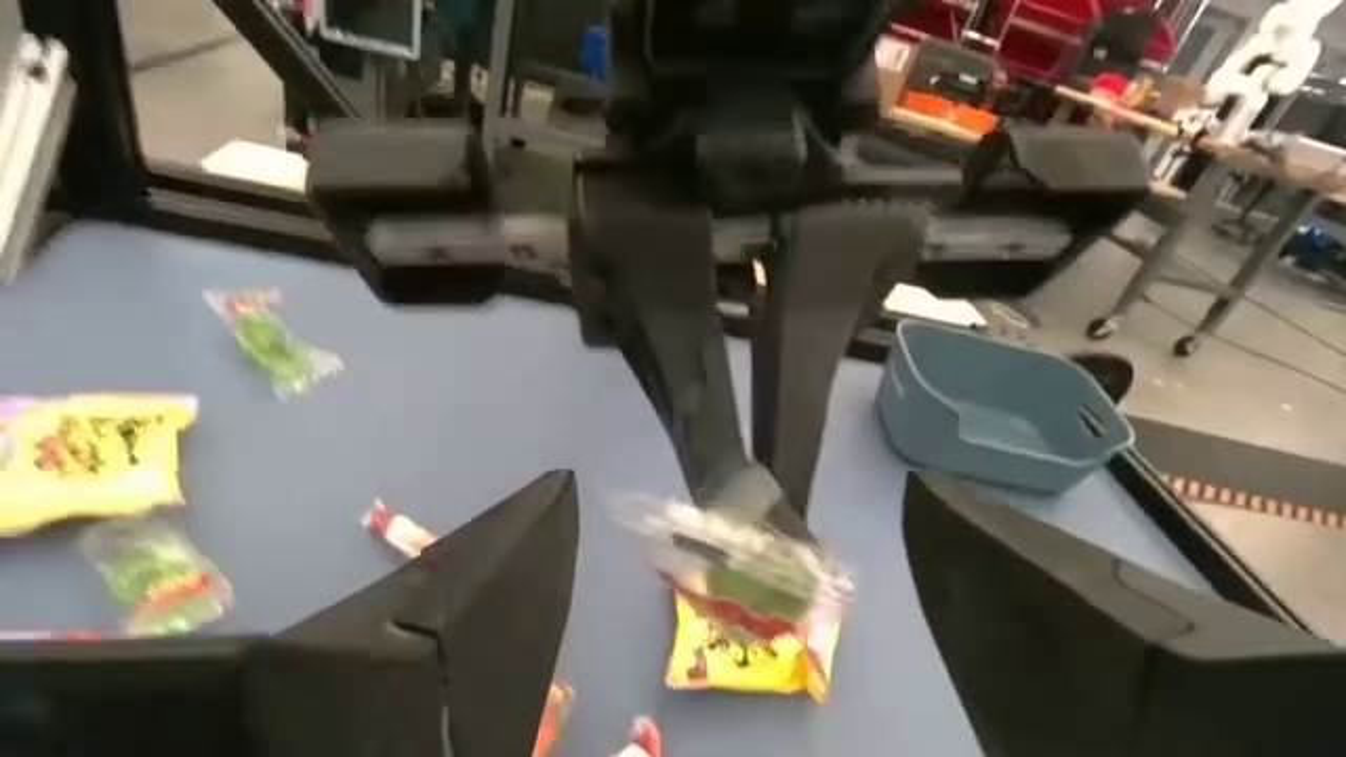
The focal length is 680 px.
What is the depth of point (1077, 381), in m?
0.492
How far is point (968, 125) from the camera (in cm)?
282.7
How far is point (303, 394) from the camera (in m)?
0.350
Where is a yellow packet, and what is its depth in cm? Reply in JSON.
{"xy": [87, 442], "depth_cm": 26.9}
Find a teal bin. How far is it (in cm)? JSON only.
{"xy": [997, 417], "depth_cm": 51.4}
